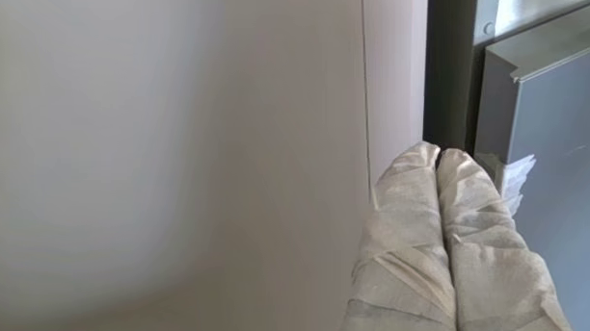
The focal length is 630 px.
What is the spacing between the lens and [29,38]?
40.7 cm

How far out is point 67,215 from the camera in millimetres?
490

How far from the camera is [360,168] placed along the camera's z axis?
62.8cm

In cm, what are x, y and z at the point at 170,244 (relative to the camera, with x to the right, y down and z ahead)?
(-10.4, 6.8, 55.8)

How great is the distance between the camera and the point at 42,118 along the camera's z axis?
1.442 feet

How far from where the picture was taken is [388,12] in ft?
1.75

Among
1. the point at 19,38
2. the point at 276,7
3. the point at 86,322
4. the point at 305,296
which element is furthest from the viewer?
the point at 305,296

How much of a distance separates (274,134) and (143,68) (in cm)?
13.2

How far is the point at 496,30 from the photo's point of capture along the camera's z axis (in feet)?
1.91

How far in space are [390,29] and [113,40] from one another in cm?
23.1

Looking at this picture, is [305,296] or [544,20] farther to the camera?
[305,296]

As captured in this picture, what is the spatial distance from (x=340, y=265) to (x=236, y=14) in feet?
1.11

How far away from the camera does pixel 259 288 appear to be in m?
0.65

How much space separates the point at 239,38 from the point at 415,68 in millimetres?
192

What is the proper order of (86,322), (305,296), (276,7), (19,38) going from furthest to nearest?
(305,296)
(86,322)
(276,7)
(19,38)

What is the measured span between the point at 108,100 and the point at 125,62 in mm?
30

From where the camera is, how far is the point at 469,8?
56.1 centimetres

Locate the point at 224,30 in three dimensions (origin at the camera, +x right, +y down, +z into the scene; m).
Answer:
(-0.048, -0.096, 0.466)

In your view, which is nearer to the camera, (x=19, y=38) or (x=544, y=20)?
(x=19, y=38)

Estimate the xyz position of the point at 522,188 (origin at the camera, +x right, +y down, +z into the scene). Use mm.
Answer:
(238, 22, 640)

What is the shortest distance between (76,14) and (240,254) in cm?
27.6

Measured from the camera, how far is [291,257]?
651 millimetres
